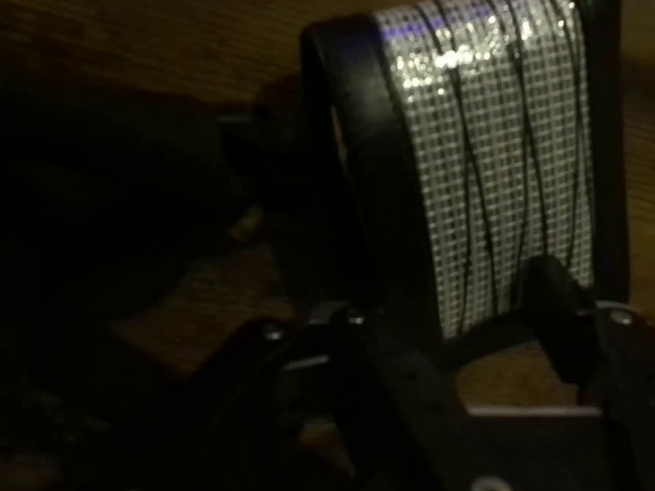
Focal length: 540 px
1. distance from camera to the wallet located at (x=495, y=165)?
5.8 inches
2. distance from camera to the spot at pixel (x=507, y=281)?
6.3 inches
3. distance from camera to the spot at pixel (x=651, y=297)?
7.7 inches
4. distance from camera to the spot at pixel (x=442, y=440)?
3.0 inches
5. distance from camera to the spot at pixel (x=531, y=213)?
6.1 inches
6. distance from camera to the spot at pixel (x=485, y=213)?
5.9 inches
